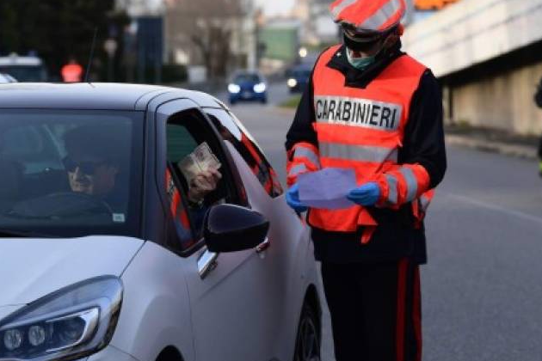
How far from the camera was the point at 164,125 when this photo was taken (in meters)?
5.71

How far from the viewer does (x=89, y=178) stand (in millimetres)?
5473

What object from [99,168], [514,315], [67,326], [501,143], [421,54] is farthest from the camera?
[421,54]

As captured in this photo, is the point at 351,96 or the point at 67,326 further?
the point at 351,96

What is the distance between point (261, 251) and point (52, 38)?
66723mm

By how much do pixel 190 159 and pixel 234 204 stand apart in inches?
9.2

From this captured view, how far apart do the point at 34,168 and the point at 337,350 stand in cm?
135

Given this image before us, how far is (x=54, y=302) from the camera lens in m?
4.46

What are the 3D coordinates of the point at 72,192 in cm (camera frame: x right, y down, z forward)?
(-62, 4, 543)

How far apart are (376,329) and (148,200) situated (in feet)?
3.83

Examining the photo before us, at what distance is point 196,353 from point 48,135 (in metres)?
1.19

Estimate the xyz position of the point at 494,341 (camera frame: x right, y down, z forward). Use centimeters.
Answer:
(124, 89, 961)

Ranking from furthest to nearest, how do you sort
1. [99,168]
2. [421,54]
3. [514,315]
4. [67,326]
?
[421,54]
[514,315]
[99,168]
[67,326]

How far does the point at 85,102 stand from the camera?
19.0 feet

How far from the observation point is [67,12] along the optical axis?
7243 centimetres

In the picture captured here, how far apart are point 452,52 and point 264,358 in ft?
115

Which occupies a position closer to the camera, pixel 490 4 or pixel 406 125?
pixel 406 125

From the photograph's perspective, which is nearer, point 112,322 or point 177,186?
point 112,322

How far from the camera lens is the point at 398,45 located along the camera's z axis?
613 centimetres

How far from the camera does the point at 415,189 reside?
5.92m

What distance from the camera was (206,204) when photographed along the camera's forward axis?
5.97 metres

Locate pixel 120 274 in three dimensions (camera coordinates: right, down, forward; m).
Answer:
(-0.41, 0.25, 4.67)

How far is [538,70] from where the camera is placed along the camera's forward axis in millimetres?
35277
